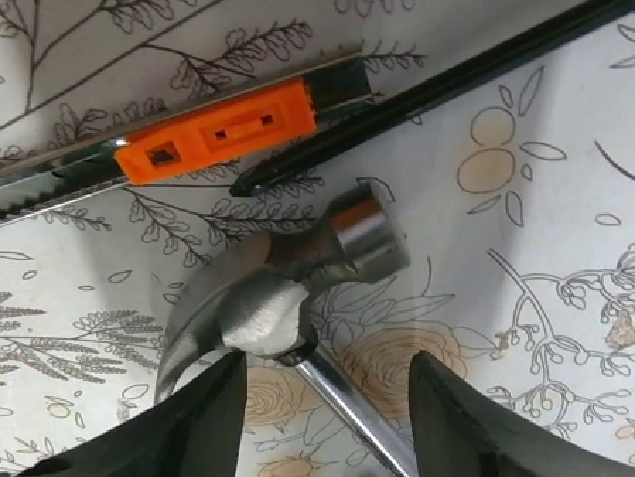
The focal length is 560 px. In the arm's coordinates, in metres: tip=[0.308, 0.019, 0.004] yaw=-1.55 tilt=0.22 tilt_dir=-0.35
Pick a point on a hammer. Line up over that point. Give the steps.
Hammer: at (276, 299)
Spot straight below the gripper: (326, 360)
Gap right in the image ≈ -0.011 m
Gap up in the image ≈ 0.033 m
Image right, in the arm's axes = (cos(yaw), sin(yaw)) = (cos(-1.55), sin(-1.55)) = (0.021, -1.000)
Image up, in the arm's axes = (-sin(yaw), cos(yaw)) = (1.000, 0.021)
Move = gap right × image right + gap up × image up = -0.011 × (0.021, -1.000) + 0.033 × (1.000, 0.021) = (0.033, 0.012) m
Goal = tip + move = (0.308, 0.019) + (0.033, 0.012) = (0.341, 0.031) m
Distance to move = √(0.033² + 0.012²) = 0.035 m
Lined up to begin with (within 0.02 m)? 0.035 ≥ 0.02, so no
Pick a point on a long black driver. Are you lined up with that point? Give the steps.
Long black driver: at (437, 87)
Spot straight below the gripper: (326, 360)
Gap right in the image ≈ 0.021 m
Gap up in the image ≈ 0.074 m
Image right, in the arm's axes = (cos(yaw), sin(yaw)) = (cos(-1.55), sin(-1.55)) = (0.021, -1.000)
Image up, in the arm's axes = (-sin(yaw), cos(yaw)) = (1.000, 0.021)
Move = gap right × image right + gap up × image up = 0.021 × (0.021, -1.000) + 0.074 × (1.000, 0.021) = (0.074, -0.019) m
Goal = tip + move = (0.308, 0.019) + (0.074, -0.019) = (0.382, 0.000) m
Distance to move = √(0.074² + (-0.019)²) = 0.076 m
Lined up (within 0.02 m)? 0.076 ≥ 0.02, so no
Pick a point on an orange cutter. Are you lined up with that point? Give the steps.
Orange cutter: at (212, 136)
Spot straight below the gripper: (326, 360)
Gap right in the image ≈ -0.022 m
Gap up in the image ≈ 0.066 m
Image right, in the arm's axes = (cos(yaw), sin(yaw)) = (cos(-1.55), sin(-1.55)) = (0.021, -1.000)
Image up, in the arm's axes = (-sin(yaw), cos(yaw)) = (1.000, 0.021)
Move = gap right × image right + gap up × image up = -0.022 × (0.021, -1.000) + 0.066 × (1.000, 0.021) = (0.066, 0.023) m
Goal = tip + move = (0.308, 0.019) + (0.066, 0.023) = (0.374, 0.042) m
Distance to move = √(0.066² + 0.023²) = 0.070 m
Lined up (within 0.02 m)? 0.070 ≥ 0.02, so no
